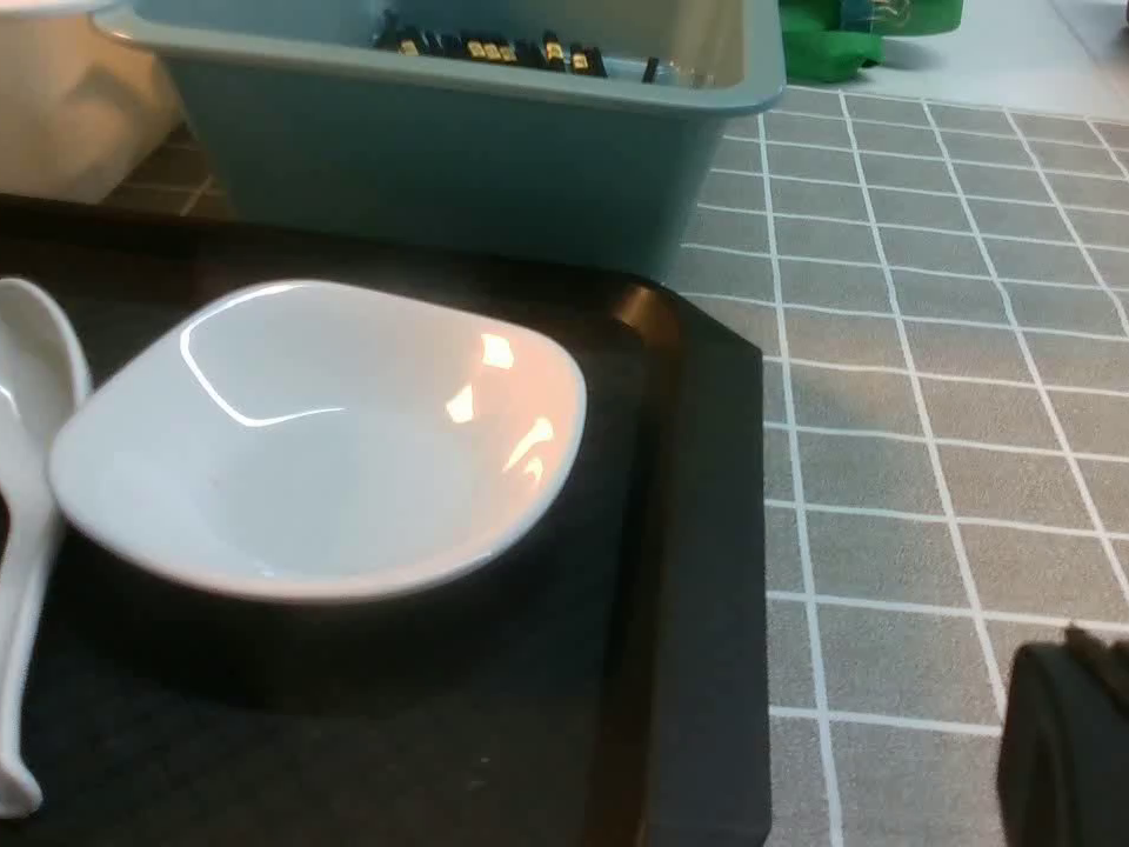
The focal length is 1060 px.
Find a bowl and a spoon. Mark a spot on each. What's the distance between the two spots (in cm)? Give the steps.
Bowl: at (315, 457), depth ~ 33.7 cm
Spoon: at (22, 378), depth ~ 32.8 cm
Offset across the image ~ 9.0 cm
Depth offset = 33.7 - 32.8 = 0.9 cm
Straight-line distance = sqrt(offset across the image**2 + depth offset**2) = sqrt(9.0**2 + 0.9**2) = 9.0 cm
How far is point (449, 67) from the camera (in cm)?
38.9
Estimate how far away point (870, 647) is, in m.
0.32
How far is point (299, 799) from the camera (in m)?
0.25
